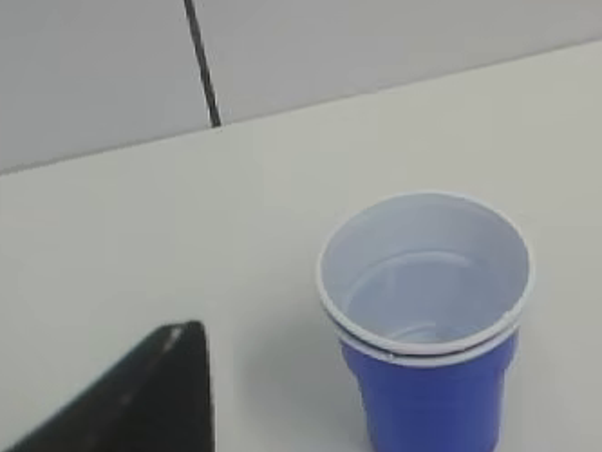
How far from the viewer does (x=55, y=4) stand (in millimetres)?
447

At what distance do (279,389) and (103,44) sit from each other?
0.683ft

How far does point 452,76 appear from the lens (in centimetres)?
52.5

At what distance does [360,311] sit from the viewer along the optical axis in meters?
0.301

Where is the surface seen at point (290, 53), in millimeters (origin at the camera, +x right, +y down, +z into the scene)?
(-6, -96, 494)

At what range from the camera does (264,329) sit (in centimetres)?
39.4

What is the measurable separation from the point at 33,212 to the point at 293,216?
0.134m

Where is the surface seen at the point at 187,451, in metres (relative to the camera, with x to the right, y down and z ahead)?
(-0.013, 0.027, 0.114)

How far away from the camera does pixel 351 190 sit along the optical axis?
456 millimetres

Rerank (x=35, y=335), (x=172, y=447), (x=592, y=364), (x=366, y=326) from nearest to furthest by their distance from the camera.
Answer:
(x=172, y=447) < (x=366, y=326) < (x=592, y=364) < (x=35, y=335)

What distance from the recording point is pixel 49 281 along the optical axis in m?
0.434

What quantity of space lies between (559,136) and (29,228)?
0.277 m

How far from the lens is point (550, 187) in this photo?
1.438 ft

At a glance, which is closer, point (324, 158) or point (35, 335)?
point (35, 335)

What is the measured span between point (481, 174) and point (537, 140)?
1.68 inches

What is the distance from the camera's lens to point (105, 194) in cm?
47.8
